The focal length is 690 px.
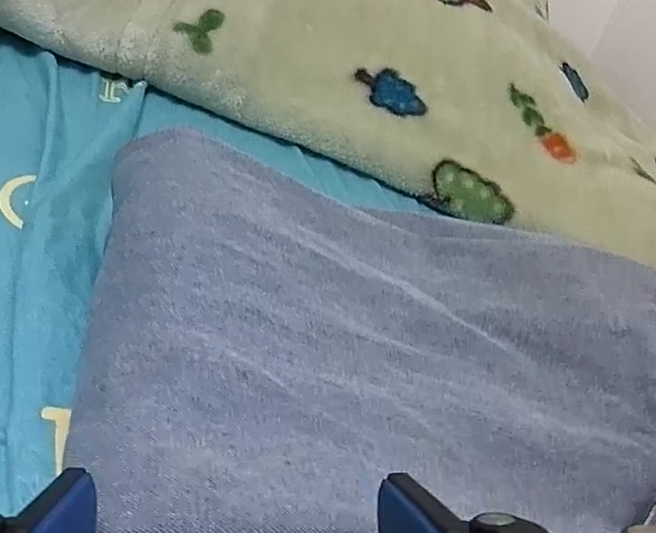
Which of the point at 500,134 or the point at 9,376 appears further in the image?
the point at 500,134

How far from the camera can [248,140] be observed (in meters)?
0.51

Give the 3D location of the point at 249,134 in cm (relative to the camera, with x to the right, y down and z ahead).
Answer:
(-5.9, -10.2, 51.8)

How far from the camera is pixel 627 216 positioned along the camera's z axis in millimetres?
573

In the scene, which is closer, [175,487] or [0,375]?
[175,487]

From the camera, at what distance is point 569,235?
0.55m

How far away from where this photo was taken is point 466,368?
0.891ft

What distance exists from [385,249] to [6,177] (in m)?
0.23

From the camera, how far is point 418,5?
0.58 metres

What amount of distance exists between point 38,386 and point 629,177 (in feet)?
1.83

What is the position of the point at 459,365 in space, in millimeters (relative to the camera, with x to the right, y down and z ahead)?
(54, 39, 271)

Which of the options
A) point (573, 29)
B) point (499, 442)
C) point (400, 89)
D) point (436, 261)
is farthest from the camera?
point (573, 29)

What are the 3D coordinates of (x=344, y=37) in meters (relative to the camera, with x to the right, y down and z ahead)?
(0.017, -0.189, 0.544)

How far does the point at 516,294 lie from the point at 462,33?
0.37 metres

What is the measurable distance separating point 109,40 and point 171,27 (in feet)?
0.16

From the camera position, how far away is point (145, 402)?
0.20 metres

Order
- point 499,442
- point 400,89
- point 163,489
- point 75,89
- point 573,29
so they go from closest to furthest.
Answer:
1. point 163,489
2. point 499,442
3. point 75,89
4. point 400,89
5. point 573,29

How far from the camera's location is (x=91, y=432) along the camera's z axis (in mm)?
195

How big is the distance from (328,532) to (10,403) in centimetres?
14.1

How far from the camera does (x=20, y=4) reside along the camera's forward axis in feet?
1.56

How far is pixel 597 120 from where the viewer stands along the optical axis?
69.8 centimetres

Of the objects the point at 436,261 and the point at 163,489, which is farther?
the point at 436,261

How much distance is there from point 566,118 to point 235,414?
529 mm
